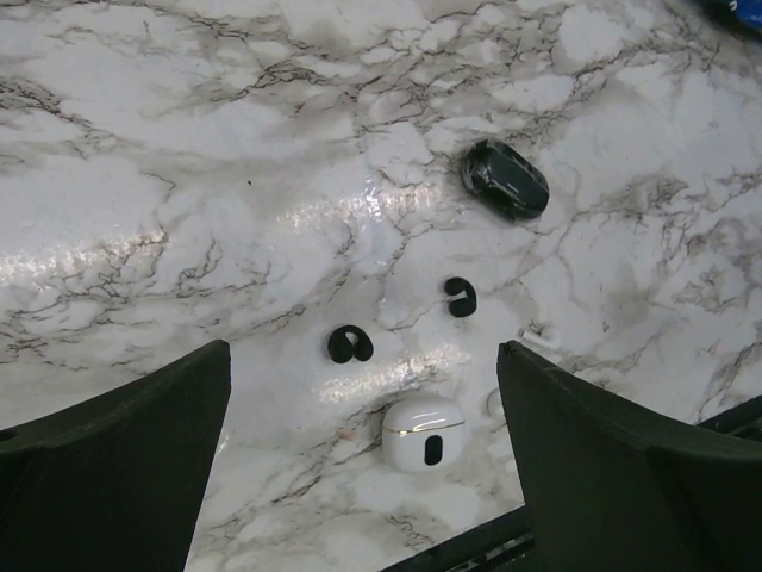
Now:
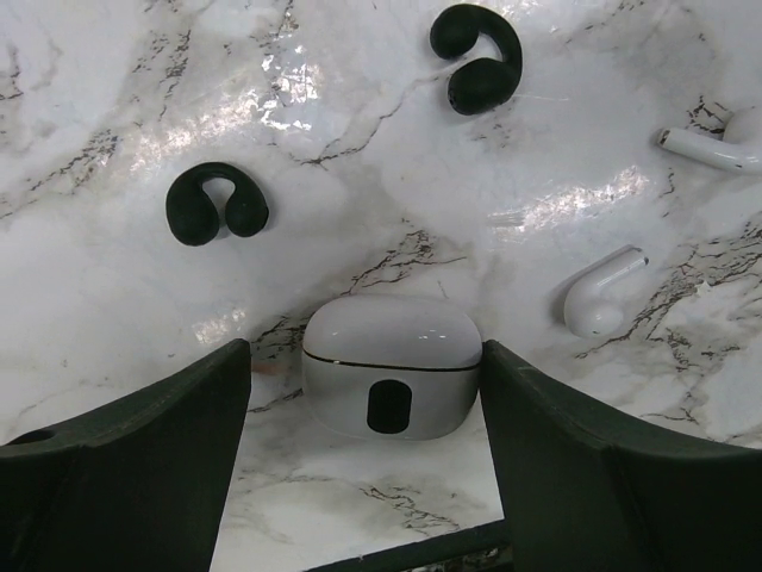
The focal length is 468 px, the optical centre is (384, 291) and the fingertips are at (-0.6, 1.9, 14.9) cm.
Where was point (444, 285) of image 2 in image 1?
[439, 392]
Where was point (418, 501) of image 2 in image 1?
[415, 525]
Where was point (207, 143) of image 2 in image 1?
[347, 316]
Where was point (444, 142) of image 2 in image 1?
[444, 327]
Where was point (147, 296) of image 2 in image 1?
[296, 390]
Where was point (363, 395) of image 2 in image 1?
[422, 445]
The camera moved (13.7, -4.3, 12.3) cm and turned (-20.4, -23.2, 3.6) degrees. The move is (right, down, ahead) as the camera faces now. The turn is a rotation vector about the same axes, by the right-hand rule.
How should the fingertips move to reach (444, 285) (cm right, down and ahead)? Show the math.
Match in image 1: (439, 392)
Lens distortion: small
Without the rotation = (439, 392) rotated by (20.4, 23.2, -3.6) degrees = (655, 213)
Disparity in x = 655 − 444 = 211 px
Pixels from centre = 655 − 384 = 271 px
Depth = (focal length × move right − pixels from centre × move ahead) ÷ disparity = (468 × 13.7 − 271 × 12.3) ÷ 211 = (6411.6 − 3333.3) ÷ 211 = 3078.3 ÷ 211 = 14.6 cm
Right of the camera = (x − centre x) × depth ÷ focal length = (444 − 384) × 14.6 ÷ 468 = 1.9 cm
Down from the camera = (y − centre y) × depth ÷ focal length = (285 − 291) × 14.6 ÷ 468 = -0.2 cm
From the fingertips = (right, down, depth) − fingertips = (1.9, -0.2, 14.6) − (-0.6, 1.9, 14.9) = (2.5, -2.1, -0.3) cm
Between the fingers? maybe
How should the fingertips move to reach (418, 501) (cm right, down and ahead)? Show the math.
Match in image 1: (415, 525)
Lens distortion: small
Without the rotation = (415, 525) rotated by (20.4, 23.2, -3.6) degrees = (619, 346)
Disparity in x = 619 − 418 = 201 px
Pixels from centre = 619 − 384 = 235 px
Depth = (focal length × move right − pixels from centre × move ahead) ÷ disparity = (468 × 13.7 − 235 × 12.3) ÷ 201 = (6411.6 − 2890.5) ÷ 201 = 3521.1 ÷ 201 = 17.5 cm
Right of the camera = (x − centre x) × depth ÷ focal length = (418 − 384) × 17.5 ÷ 468 = 1.3 cm
Down from the camera = (y − centre y) × depth ÷ focal length = (501 − 291) × 17.5 ÷ 468 = 7.9 cm
From the fingertips = (right, down, depth) − fingertips = (1.3, 7.9, 17.5) − (-0.6, 1.9, 14.9) = (1.9, 6.0, 2.6) cm
Between the fingers? no
